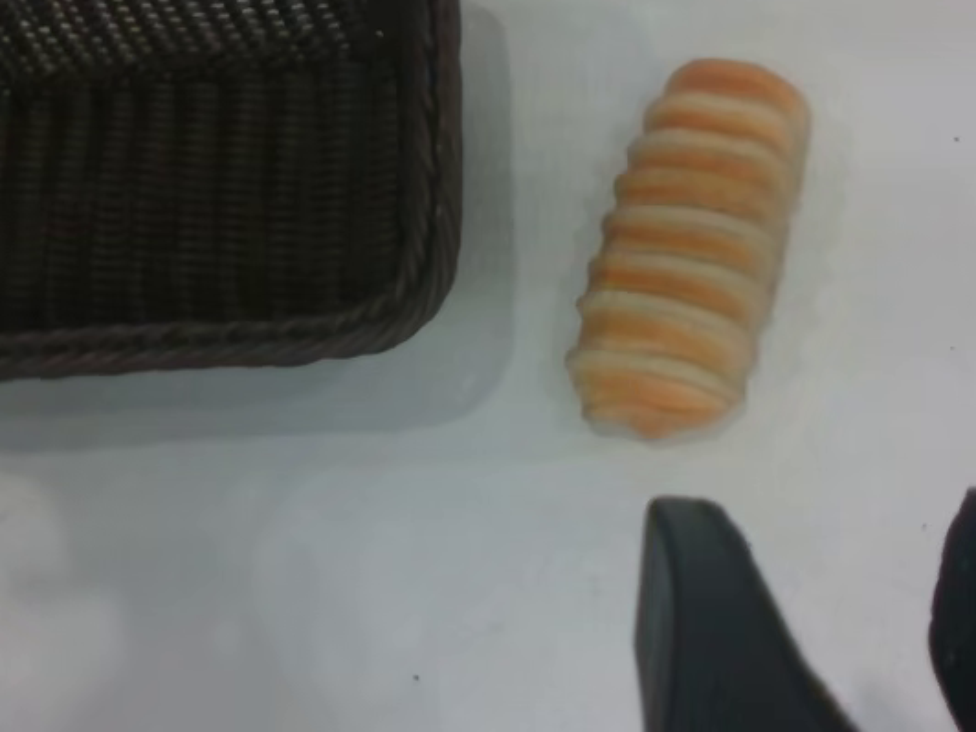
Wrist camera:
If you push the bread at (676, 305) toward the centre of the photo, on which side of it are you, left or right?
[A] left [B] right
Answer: [B] right
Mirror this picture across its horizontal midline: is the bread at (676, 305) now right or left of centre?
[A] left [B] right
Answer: [B] right
